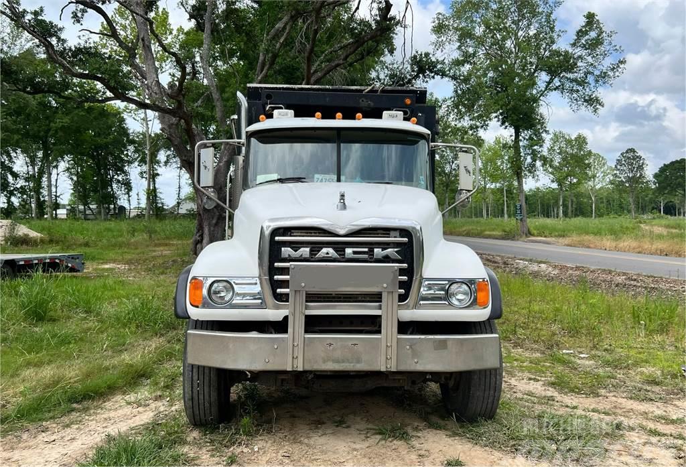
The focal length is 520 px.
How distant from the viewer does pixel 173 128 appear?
14398 millimetres

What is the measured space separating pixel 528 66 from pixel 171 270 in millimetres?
20950

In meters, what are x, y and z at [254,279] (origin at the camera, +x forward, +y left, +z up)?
(3.59, 0.61, -0.32)

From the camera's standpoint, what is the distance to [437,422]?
4094 millimetres

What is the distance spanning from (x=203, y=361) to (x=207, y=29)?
1387cm

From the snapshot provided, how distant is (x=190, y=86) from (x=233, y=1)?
220 inches

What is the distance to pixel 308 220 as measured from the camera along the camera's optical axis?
3.59m

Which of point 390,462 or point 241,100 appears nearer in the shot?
point 390,462

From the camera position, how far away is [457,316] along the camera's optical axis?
3561mm

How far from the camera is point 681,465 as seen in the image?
11.2 ft

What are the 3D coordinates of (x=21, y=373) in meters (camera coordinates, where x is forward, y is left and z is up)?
(5.05, 3.11, -1.36)

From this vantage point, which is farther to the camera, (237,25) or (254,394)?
(237,25)

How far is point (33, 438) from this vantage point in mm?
3861

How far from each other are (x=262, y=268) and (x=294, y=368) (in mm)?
707

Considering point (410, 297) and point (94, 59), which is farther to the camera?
point (94, 59)

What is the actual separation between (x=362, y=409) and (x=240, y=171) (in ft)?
8.67

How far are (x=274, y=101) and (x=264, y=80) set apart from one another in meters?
8.86

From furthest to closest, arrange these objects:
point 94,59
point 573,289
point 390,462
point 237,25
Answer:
point 237,25 > point 94,59 > point 573,289 > point 390,462

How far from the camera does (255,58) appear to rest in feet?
57.7

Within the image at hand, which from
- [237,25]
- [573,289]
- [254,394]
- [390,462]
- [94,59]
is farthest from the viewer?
[237,25]

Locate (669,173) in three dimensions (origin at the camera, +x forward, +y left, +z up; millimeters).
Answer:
(73500, -46100, 8511)

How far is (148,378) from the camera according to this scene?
16.9 feet

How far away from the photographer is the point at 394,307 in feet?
11.4
